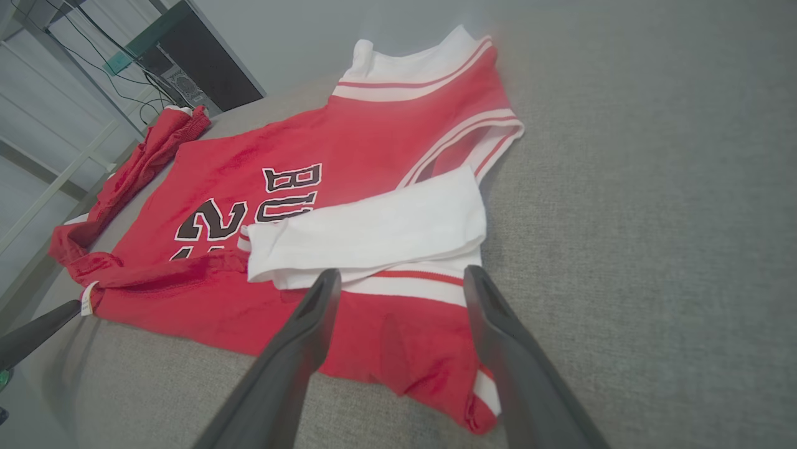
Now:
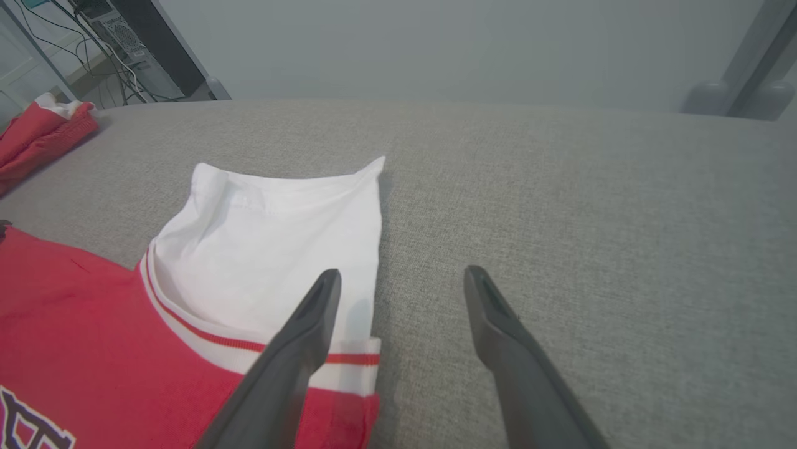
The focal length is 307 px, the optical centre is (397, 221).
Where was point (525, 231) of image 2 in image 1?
[549, 65]
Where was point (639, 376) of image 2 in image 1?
[638, 97]
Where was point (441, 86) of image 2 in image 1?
hidden
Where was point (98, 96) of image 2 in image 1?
hidden
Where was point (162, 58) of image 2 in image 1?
[217, 99]
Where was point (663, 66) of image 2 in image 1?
out of view
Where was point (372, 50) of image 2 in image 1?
[398, 36]
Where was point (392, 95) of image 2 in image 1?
hidden
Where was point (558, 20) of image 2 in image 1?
out of view
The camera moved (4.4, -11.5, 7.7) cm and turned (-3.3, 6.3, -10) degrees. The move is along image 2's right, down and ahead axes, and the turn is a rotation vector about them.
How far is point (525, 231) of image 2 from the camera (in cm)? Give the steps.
In image 1: (549, 65)
Lens distortion: small
Without the rotation = (549, 65) rotated by (3.3, -6.3, 10) degrees = (538, 77)
Parallax in y = 77 - 231 = -154 px
Pixels from centre = 77 - 221 = -144 px
Depth = (focal length * move down - pixels from centre * move ahead) / parallax = (307 * (-11.5) - (-144) * 7.7) / (-154) = (-3530.5 - (-1108.8)) / (-154) = -2421.7 / (-154) = 15.7 cm
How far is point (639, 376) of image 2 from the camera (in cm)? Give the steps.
In image 1: (638, 97)
Lens distortion: too large to triangulate
Depth by eye: about 10.8 cm
